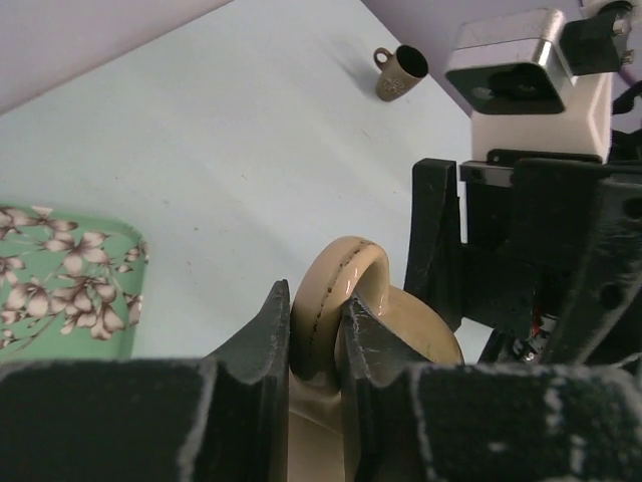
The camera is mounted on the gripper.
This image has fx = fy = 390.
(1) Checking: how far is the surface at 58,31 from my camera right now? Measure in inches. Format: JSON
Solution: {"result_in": 17.4}
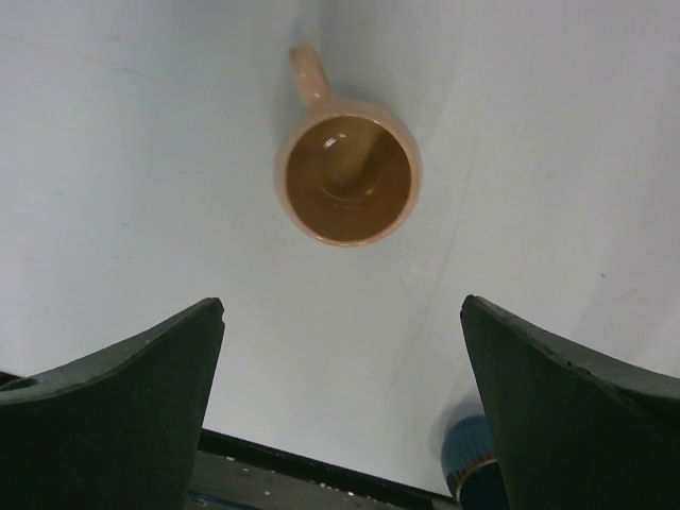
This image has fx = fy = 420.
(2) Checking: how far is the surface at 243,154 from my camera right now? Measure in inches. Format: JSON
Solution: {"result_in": 13.3}
